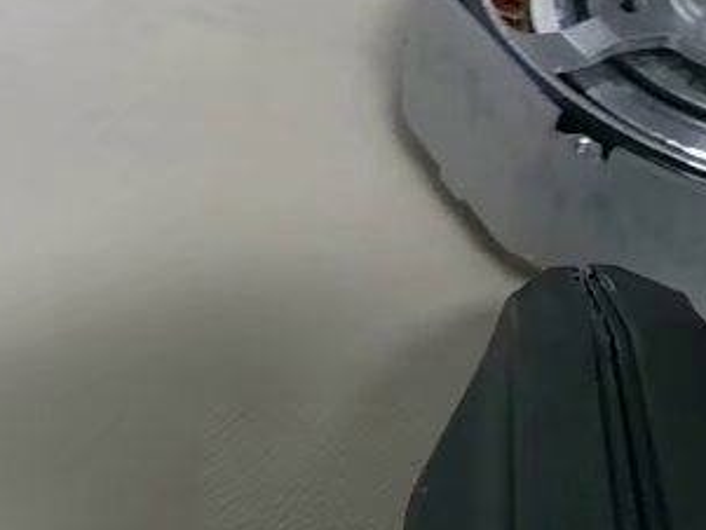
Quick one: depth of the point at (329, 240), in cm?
about 11.8 centimetres
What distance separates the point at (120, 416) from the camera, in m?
about 0.098 metres
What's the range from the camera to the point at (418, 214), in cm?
about 12.5 centimetres
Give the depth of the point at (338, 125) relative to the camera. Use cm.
about 13.3 centimetres
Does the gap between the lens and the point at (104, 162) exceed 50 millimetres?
yep
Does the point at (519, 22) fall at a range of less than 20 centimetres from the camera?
yep
